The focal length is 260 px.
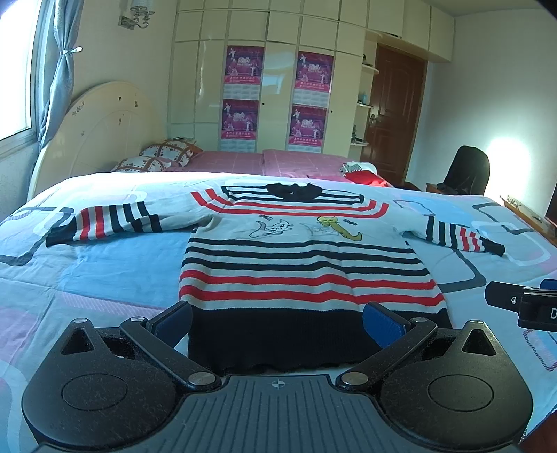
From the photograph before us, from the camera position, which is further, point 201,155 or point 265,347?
point 201,155

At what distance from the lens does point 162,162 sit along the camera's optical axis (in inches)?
59.51

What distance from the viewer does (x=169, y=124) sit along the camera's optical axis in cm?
263.3

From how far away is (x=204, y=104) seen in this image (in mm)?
2562

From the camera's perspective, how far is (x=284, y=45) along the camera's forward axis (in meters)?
2.258

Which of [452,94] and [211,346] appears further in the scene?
[452,94]

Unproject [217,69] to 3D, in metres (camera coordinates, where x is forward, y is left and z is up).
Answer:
(2.360, 0.668, 1.899)

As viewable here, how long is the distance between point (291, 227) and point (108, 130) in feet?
5.018

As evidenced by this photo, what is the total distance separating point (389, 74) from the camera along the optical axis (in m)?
2.855

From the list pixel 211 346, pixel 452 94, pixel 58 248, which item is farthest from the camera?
pixel 452 94

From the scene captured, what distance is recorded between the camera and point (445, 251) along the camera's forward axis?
51.6 centimetres

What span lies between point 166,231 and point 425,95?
4.114 meters

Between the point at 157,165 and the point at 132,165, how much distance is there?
16.5cm

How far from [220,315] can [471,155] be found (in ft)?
10.423

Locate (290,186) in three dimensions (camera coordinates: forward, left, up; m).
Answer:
(0.726, -0.035, 0.157)

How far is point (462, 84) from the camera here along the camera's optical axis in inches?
87.34

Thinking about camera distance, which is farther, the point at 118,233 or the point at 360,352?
the point at 118,233

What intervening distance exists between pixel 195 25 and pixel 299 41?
1.182 meters

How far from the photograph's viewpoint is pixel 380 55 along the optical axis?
2694 millimetres

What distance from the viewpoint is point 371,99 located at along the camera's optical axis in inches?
120.73

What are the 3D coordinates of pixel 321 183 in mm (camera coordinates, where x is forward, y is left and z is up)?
(798, -137, 183)

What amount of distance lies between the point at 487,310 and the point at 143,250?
24.58 inches

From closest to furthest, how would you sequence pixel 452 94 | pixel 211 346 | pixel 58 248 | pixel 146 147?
pixel 211 346 → pixel 58 248 → pixel 146 147 → pixel 452 94
